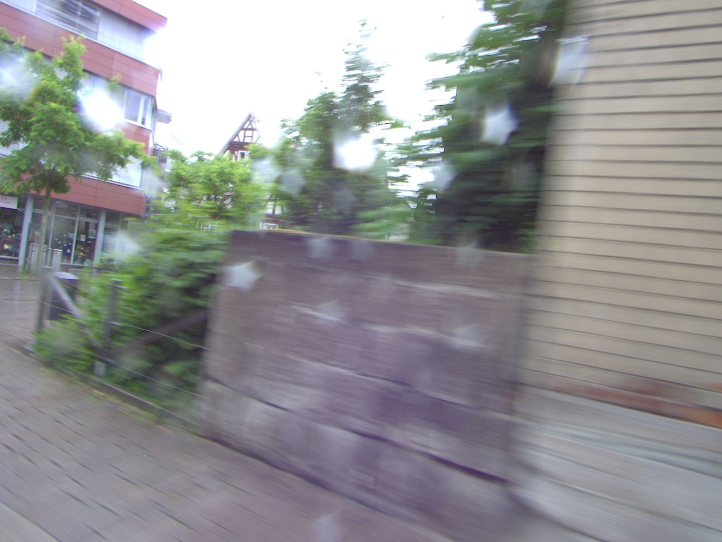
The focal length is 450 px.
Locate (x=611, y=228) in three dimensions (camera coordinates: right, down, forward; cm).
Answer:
(125, -20, 229)

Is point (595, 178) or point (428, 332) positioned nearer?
point (595, 178)

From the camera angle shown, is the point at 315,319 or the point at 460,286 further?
the point at 315,319

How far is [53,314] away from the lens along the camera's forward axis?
609 centimetres

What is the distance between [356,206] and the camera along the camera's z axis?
6.23 metres

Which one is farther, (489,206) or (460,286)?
(489,206)

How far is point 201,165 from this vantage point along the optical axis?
21.0m

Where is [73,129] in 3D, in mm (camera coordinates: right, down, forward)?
(-8832, -4152, 13419)

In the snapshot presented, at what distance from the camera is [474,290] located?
2.58 metres

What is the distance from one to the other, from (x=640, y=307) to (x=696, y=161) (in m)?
0.70

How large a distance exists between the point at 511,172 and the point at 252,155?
370cm

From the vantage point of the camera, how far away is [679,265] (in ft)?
7.10

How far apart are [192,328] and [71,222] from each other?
84.7 ft

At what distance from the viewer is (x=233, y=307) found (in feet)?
11.5

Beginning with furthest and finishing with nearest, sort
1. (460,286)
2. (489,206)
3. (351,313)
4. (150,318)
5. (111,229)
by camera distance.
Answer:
(111,229)
(150,318)
(489,206)
(351,313)
(460,286)

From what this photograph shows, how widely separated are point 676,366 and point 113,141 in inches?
635

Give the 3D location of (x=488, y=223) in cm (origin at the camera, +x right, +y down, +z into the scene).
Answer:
(101, -36, 358)

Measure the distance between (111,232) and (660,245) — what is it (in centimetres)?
2457

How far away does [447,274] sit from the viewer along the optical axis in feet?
8.79

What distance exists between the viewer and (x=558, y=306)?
2.36 meters

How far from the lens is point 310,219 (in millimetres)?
6018

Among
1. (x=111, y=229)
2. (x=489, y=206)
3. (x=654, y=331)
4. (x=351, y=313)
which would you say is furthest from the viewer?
(x=111, y=229)

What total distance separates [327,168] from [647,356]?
14.7ft
